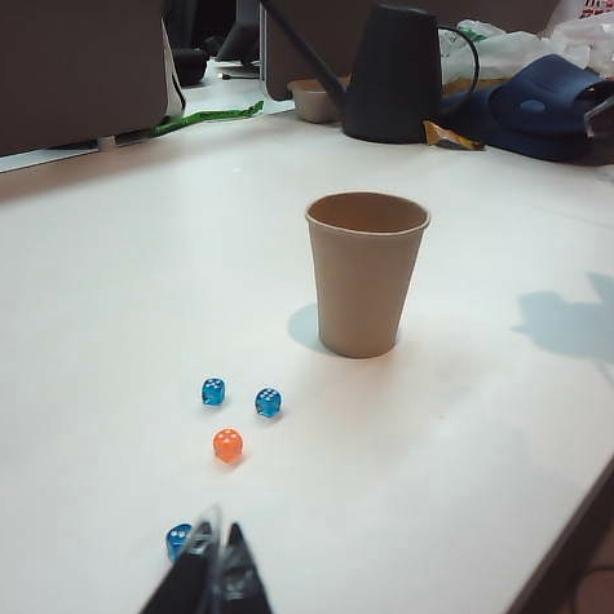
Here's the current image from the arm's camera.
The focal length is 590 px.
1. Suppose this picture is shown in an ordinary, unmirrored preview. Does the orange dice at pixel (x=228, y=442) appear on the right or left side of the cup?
Left
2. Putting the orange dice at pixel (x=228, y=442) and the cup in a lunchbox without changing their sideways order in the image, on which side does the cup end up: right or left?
Right
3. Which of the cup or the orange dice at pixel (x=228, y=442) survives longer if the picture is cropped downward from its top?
The orange dice
